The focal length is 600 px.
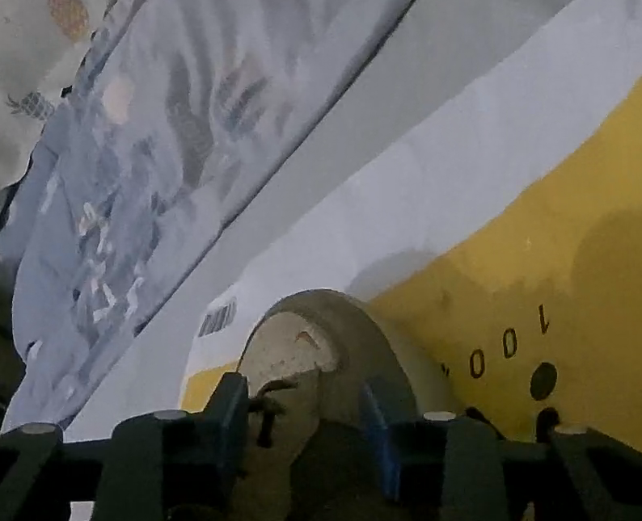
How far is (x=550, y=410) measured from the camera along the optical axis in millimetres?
167

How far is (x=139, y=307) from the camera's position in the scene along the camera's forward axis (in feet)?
2.32

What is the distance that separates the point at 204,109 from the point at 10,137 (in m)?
0.92

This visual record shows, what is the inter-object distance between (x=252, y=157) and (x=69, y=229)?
613mm

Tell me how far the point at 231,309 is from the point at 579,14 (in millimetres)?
271

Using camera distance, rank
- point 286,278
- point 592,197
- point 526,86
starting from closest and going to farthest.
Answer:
point 592,197 < point 526,86 < point 286,278

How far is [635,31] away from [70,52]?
4.380ft

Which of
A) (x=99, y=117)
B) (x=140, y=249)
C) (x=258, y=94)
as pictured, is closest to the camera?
(x=258, y=94)

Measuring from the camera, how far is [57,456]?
3.23 inches

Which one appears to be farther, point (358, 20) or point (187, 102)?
point (187, 102)

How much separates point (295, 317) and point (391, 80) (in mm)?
247

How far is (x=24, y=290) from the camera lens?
1.27m

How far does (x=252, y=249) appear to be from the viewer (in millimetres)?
491

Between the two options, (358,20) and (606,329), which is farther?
(358,20)

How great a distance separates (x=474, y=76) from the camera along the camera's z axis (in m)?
0.33

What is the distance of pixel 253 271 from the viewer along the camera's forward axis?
0.39m

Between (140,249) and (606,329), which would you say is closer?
(606,329)

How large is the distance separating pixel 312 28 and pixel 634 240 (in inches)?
21.69

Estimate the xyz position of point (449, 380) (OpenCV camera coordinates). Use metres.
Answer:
(0.047, 0.044, 0.215)

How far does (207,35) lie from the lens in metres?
0.75

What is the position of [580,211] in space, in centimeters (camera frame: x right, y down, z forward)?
(8.5, -1.6, 18.6)

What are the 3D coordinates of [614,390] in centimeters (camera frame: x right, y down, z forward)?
(7.9, 3.5, 14.6)

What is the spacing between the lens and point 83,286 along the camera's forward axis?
0.99 m
